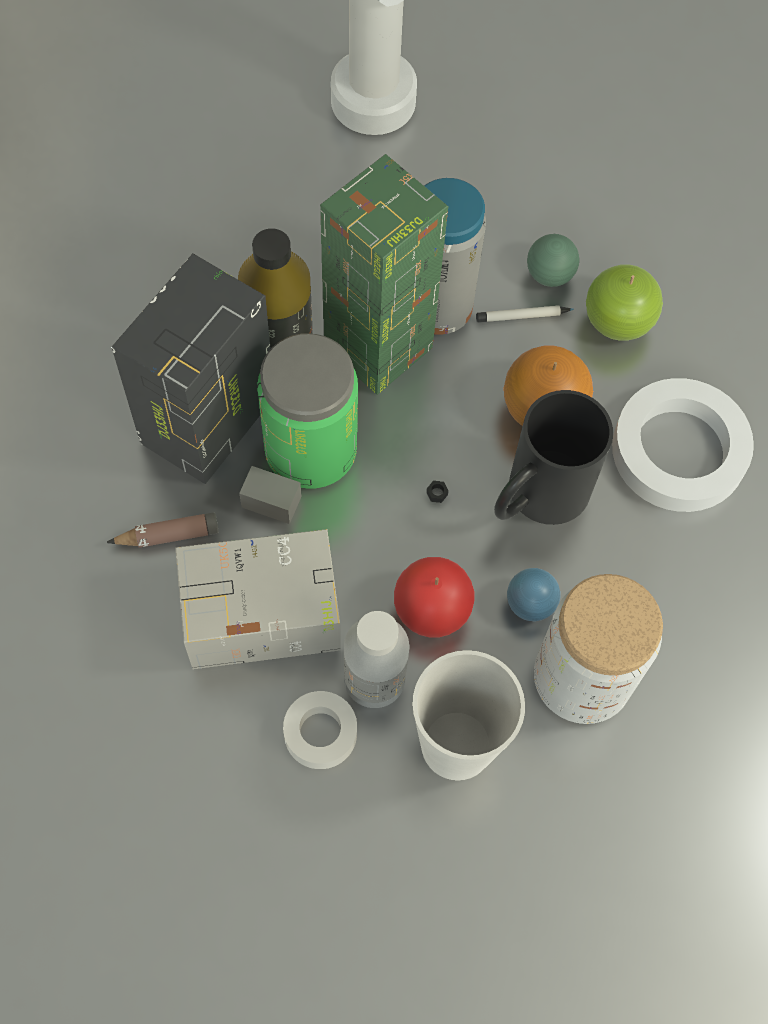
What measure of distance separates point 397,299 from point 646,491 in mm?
267

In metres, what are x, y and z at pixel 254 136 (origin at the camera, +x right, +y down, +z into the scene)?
(-0.123, -0.358, 1.314)

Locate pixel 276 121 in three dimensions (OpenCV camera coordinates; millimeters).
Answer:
(-103, -374, 1322)

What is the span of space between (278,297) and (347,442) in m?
0.128

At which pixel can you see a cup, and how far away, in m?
[466, 712], 1.082 m

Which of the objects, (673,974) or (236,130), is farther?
(236,130)

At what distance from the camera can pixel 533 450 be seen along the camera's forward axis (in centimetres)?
106.7

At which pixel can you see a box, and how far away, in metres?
[258, 599], 1.051 metres

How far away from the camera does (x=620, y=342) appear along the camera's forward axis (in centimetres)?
123.2

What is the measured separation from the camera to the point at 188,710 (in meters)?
1.084

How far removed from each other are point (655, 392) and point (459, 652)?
0.334 meters

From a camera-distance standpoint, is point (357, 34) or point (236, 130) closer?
point (357, 34)

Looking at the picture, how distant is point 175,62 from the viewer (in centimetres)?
134.8

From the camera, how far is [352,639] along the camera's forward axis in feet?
3.325

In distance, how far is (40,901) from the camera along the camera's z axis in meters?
1.022

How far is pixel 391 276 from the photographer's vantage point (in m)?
1.048

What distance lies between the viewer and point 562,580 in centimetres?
113.7

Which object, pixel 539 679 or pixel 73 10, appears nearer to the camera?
pixel 539 679

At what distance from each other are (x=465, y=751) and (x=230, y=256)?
50.2cm
